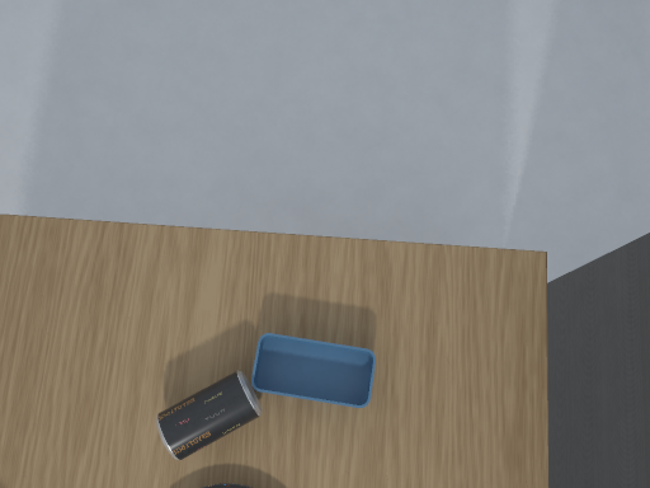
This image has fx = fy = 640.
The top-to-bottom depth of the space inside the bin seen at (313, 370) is 3.9 centimeters.
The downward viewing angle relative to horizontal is 77 degrees.
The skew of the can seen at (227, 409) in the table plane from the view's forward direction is 61 degrees.
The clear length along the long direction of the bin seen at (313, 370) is 14.9 centimeters.
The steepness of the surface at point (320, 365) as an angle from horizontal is 0 degrees.
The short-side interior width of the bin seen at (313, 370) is 6.9 centimeters.
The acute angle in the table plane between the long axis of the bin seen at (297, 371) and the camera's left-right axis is 9 degrees.
